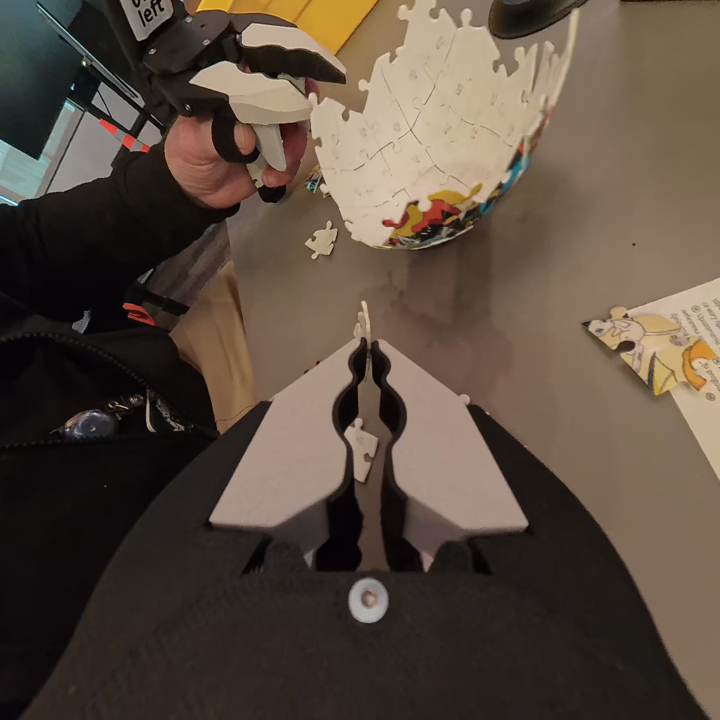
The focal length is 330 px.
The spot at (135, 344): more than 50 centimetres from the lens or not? No.
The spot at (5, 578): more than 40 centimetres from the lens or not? No.
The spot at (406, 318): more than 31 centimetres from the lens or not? No.
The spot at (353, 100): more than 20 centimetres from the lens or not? Yes.
